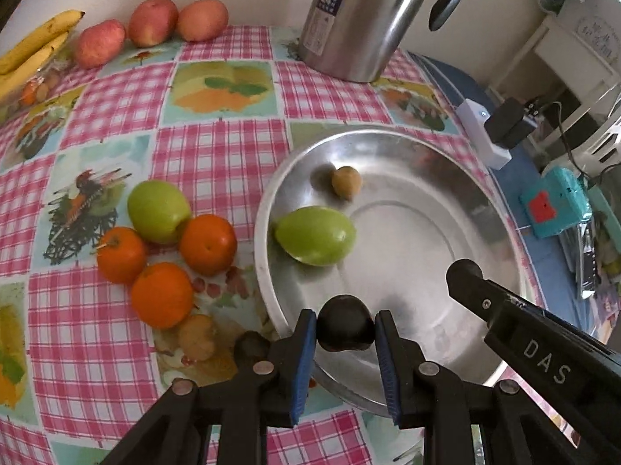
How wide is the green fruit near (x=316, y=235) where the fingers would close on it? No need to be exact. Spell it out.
five centimetres
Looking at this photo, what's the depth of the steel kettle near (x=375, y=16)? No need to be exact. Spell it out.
twenty-two centimetres
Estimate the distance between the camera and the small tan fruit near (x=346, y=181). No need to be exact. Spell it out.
twenty-one centimetres
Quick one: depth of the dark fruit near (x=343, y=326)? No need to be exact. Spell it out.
eleven centimetres
